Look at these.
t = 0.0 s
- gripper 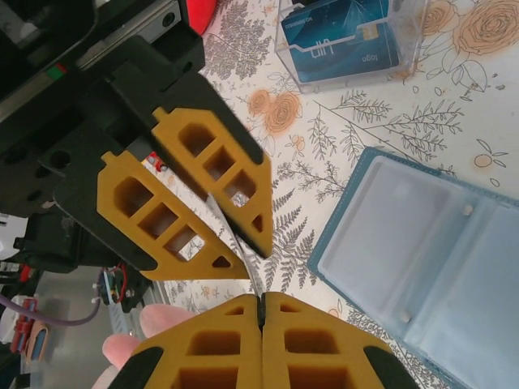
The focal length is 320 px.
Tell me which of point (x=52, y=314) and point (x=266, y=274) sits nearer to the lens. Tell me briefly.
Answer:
Point (x=266, y=274) is nearer.
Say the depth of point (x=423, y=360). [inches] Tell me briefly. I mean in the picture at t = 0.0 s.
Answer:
Its depth is about 7.2 inches.
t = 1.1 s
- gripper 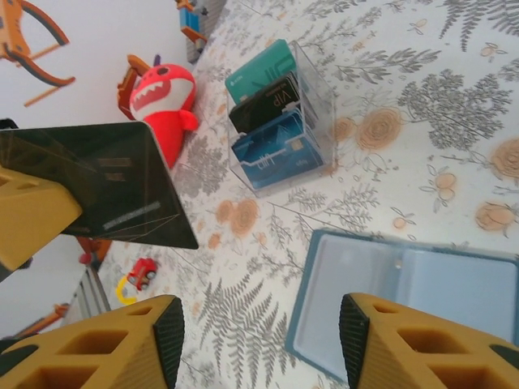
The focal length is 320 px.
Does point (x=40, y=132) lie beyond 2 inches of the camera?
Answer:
Yes
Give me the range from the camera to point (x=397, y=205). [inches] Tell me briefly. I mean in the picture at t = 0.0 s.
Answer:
Maybe 8.1 inches.
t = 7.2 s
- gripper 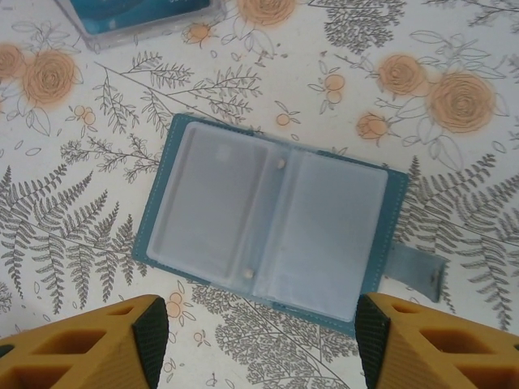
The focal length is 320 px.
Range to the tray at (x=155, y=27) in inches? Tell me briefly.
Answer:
It's roughly 9.1 inches from the lens.
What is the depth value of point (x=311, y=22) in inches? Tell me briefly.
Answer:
Approximately 8.6 inches.
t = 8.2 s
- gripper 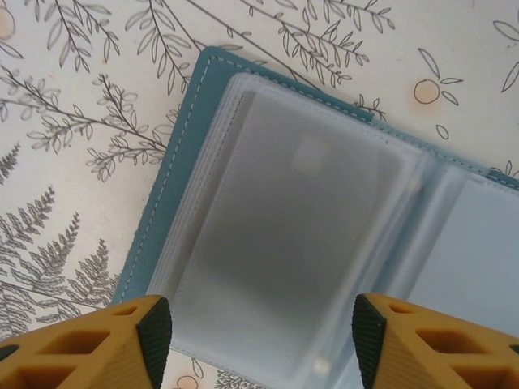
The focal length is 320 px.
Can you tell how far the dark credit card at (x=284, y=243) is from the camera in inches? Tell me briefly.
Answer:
Its depth is about 4.2 inches.
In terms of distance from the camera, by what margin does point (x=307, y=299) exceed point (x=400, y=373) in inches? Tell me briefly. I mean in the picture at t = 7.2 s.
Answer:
My estimate is 5.1 inches.
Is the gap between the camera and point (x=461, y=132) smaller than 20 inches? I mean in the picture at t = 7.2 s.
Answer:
Yes
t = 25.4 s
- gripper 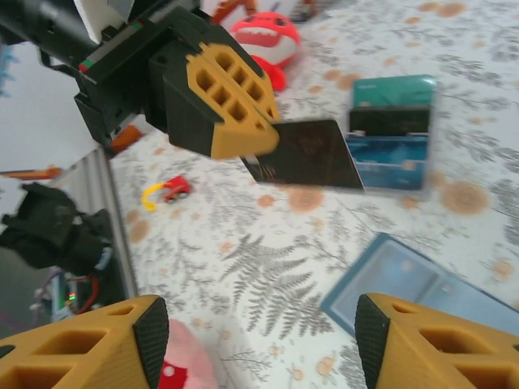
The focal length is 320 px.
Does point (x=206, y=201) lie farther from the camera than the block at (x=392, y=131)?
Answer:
Yes
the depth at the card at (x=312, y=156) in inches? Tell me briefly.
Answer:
Roughly 7.3 inches from the viewpoint.
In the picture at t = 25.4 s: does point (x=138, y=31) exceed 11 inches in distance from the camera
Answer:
No
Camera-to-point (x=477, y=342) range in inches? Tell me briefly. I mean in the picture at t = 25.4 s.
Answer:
Somewhere near 2.6 inches.
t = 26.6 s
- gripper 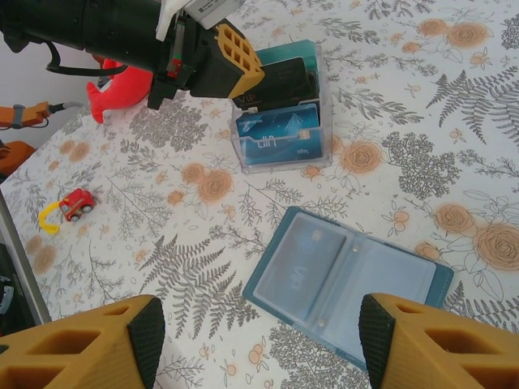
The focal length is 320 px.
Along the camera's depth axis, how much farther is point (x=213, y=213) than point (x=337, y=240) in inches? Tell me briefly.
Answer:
Just about 3.0 inches.
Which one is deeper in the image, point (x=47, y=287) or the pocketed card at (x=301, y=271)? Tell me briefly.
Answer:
Point (x=47, y=287), it's more distant.
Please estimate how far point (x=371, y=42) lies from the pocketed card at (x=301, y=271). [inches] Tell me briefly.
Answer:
Close to 12.2 inches.
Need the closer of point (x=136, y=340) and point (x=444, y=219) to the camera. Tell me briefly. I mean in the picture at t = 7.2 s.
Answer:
Point (x=136, y=340) is closer.
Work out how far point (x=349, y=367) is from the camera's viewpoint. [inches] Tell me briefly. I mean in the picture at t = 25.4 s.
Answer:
It's 11.2 inches away.
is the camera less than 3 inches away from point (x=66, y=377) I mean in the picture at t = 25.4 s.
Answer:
Yes
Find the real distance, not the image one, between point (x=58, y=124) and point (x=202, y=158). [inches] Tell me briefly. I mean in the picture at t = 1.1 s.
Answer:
Close to 13.3 inches.
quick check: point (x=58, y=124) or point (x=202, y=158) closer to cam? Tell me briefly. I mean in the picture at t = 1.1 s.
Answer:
That's point (x=202, y=158).
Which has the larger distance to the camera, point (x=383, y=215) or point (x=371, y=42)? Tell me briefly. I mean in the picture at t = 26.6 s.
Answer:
Probably point (x=371, y=42).
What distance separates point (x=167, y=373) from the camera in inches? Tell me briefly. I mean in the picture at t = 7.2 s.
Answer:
That's 8.2 inches.
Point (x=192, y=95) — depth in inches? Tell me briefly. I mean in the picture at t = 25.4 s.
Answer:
It's 6.4 inches away.
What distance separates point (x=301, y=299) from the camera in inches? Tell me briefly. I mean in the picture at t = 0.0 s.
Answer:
Approximately 10.0 inches.
